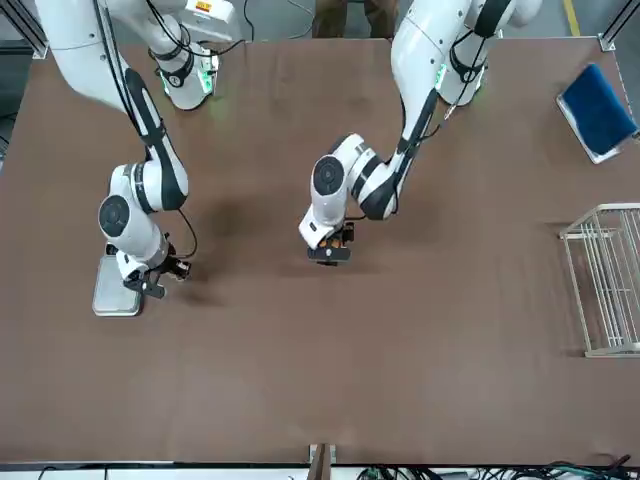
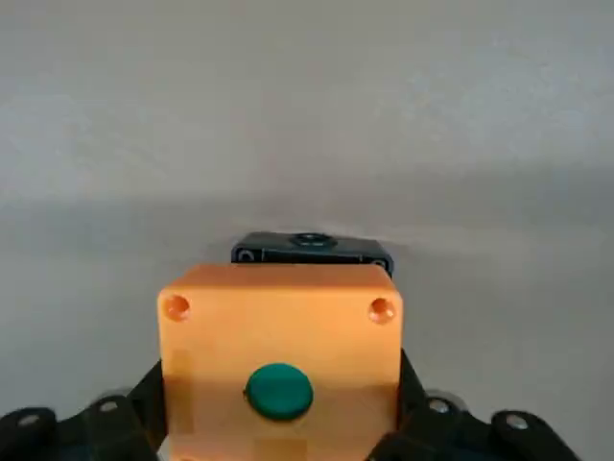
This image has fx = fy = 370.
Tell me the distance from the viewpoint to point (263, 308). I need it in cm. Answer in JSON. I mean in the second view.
{"value_cm": 11.2}

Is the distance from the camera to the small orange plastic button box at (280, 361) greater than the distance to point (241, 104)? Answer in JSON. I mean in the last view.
{"value": false}

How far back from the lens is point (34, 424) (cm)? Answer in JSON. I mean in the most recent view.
{"value_cm": 9.2}

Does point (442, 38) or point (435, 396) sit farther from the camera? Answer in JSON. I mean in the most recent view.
{"value": "point (442, 38)"}

